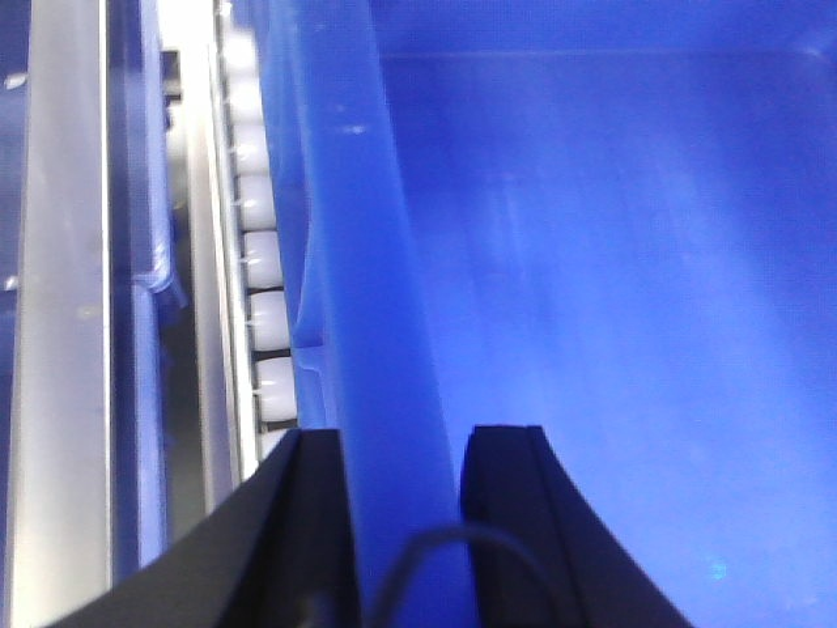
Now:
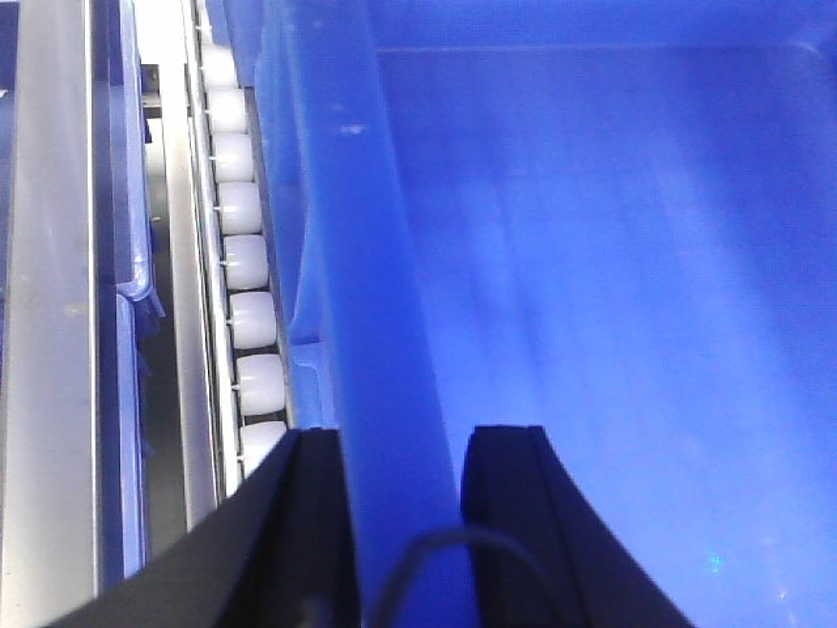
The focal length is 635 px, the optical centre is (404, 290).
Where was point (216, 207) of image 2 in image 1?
[236, 202]
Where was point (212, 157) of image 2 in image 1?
[231, 149]
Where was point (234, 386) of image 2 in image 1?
[255, 391]
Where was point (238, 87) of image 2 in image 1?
[258, 75]
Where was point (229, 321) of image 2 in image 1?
[249, 322]
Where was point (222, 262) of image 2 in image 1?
[243, 259]
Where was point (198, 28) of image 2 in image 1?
[218, 13]
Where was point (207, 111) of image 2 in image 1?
[226, 101]
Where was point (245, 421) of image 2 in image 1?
[266, 428]
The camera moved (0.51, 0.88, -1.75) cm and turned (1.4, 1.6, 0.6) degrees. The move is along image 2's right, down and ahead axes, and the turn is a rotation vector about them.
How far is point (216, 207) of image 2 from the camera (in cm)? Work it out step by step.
Match in image 1: (236, 202)
Lens distortion: small
Corrected for the turn = (236, 202) rotated by (-1.4, -1.6, -0.6) degrees = (217, 219)
Disparity in y = 219 - 207 = 12 px
Pixels from centre = 219 - 290 = -71 px
Depth = (focal length * move down - pixels from centre * move ahead) / disparity = (635 * 0.88 - (-71) * (-1.75)) / 12 = (558.8 - 124.25) / 12 = 434.55 / 12 = 36.2 cm
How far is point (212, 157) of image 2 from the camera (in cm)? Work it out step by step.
Match in image 1: (231, 149)
Lens distortion: small
Corrected for the turn = (231, 149) rotated by (-1.4, -1.6, -0.6) degrees = (211, 166)
Disparity in y = 166 - 157 = 9 px, too small to triangulate
Depth by eye ~ 37.7 cm
